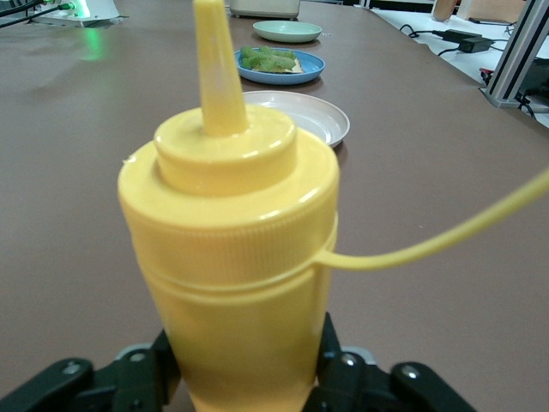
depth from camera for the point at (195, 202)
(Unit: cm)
It's roughly 7.2cm from the lens.

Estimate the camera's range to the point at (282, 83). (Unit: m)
I'd estimate 0.620m.

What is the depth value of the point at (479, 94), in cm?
The depth is 66.1cm.

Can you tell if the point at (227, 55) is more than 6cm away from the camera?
yes

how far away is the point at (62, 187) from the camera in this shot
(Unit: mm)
It's about 349mm away.

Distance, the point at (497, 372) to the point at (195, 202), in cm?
Around 24.3cm, point to point.

